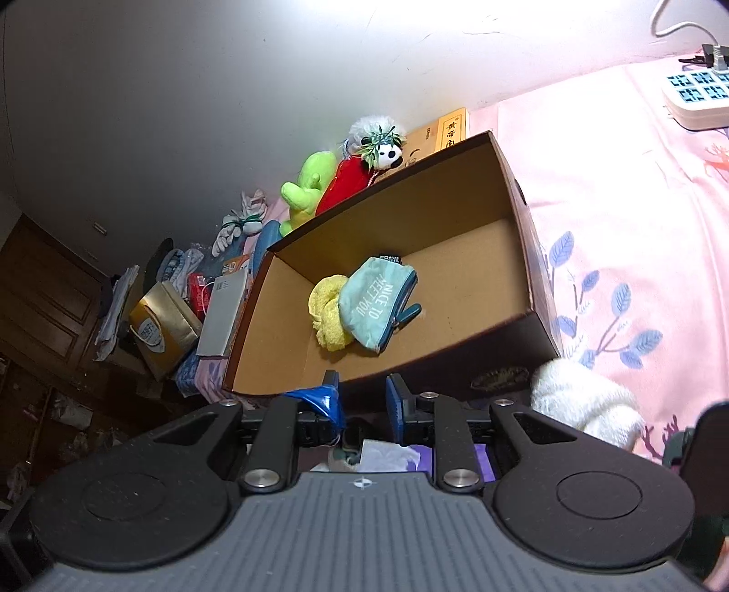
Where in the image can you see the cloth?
[325,317]

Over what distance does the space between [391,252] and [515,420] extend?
14.60 inches

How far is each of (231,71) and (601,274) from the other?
2.353 feet

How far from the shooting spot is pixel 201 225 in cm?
107.7

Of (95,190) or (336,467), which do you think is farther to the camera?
(95,190)

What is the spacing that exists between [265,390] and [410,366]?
245 mm

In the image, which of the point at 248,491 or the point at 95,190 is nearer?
the point at 248,491

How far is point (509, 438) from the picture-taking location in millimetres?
68

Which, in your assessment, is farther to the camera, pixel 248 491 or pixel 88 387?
pixel 88 387

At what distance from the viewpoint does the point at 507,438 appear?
0.070 meters

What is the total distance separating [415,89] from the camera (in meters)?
0.519

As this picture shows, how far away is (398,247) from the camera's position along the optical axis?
0.426 metres

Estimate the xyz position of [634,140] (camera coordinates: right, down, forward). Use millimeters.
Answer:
(318, -183, 274)

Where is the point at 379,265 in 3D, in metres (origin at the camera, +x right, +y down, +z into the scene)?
(0.019, -0.037, 0.413)

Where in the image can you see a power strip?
(697,96)

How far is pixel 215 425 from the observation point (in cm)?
7.5

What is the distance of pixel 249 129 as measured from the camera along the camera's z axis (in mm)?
680

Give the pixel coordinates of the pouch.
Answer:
(377, 301)

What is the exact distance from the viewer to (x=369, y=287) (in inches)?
15.58

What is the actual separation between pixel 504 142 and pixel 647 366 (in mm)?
368
